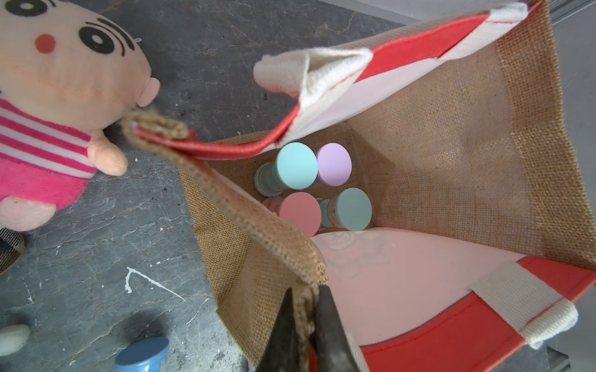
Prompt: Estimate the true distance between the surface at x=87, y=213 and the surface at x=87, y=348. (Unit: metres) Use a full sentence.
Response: The surface at x=87, y=348 lies at a distance from the surface at x=87, y=213 of about 0.124 m.

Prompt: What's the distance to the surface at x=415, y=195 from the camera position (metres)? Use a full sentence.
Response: The estimated depth of the surface at x=415, y=195 from the camera is 0.263 m.

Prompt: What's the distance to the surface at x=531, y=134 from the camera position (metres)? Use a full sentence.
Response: The range from the camera to the surface at x=531, y=134 is 0.154 m.

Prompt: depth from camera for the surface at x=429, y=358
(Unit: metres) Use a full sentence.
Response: From the viewpoint of this photo, the surface at x=429, y=358 is 0.126 m away.

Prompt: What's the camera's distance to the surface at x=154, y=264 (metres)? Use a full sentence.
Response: Measured from the camera, the surface at x=154, y=264 is 0.266 m away.

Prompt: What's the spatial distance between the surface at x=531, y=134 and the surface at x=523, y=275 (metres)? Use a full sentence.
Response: Between the surface at x=531, y=134 and the surface at x=523, y=275, the distance is 0.093 m.

